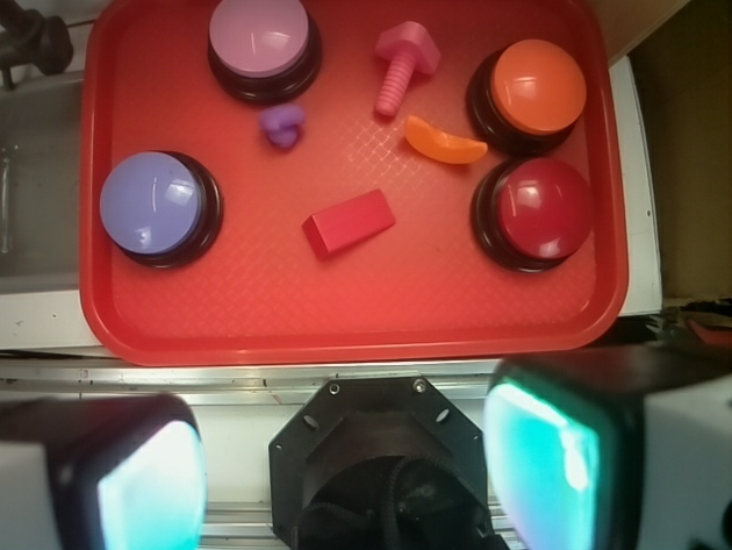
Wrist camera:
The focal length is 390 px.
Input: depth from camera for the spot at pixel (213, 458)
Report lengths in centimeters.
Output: ~27.3 cm
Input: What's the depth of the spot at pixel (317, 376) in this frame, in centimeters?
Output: ~28.0 cm
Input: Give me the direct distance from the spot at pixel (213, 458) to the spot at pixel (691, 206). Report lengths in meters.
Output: ~0.437 m
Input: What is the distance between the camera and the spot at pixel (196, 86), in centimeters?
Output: ~29.3 cm
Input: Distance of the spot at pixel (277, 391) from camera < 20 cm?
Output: no
